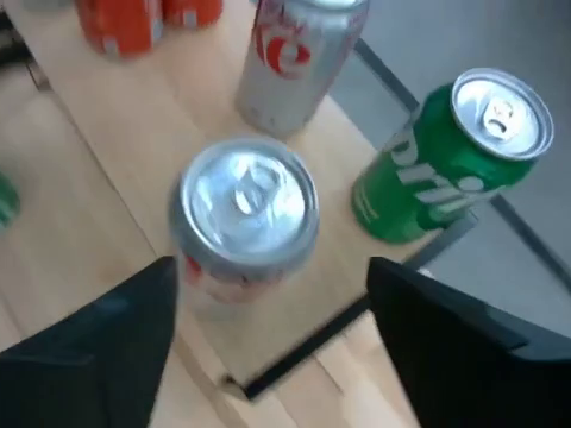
**Question:** How far ahead of the fingertips is the green can at 469,146, measured along the gripper's pointing direction? In centimeters, please. Digits only.
**Answer:** 9.0

**Question:** How far do the arm's fingertips sit from the orange-red can at 120,23? In centimeters, please. Digits only.
**Answer:** 25.4

**Question:** Based on the wrist camera, what up or down move of the end effector aligns it with the green can at 469,146? In centimeters, please. Digits only. Count down as positive.
**Answer:** -1.9

